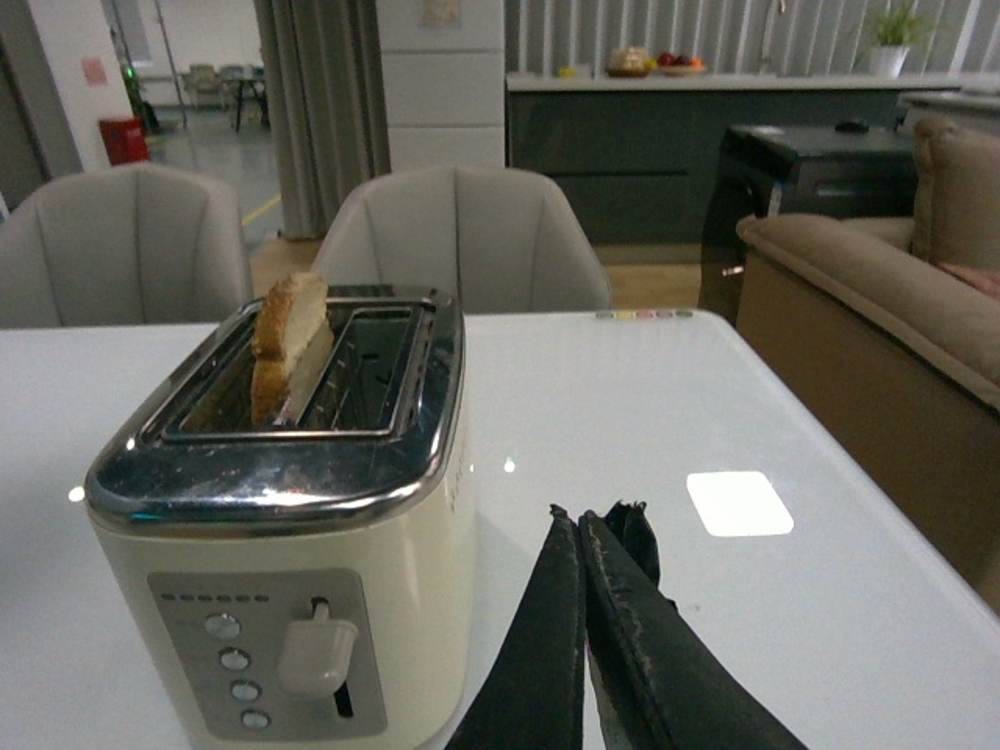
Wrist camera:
**Question:** Which of the bread at x=289, y=344 or the toaster at x=280, y=547 is the shorter distance from the camera?
**Answer:** The toaster

**Question:** What's the grasp width for the lever at x=317, y=653?
**Answer:** About 3 cm

**Question:** How far from the camera would you say the lever at x=317, y=653 is?
**Answer:** About 23 cm

**Question:** Find the real distance, not the image one, between the lever at x=317, y=653 and the bread at x=289, y=344.
**Answer:** About 15 cm

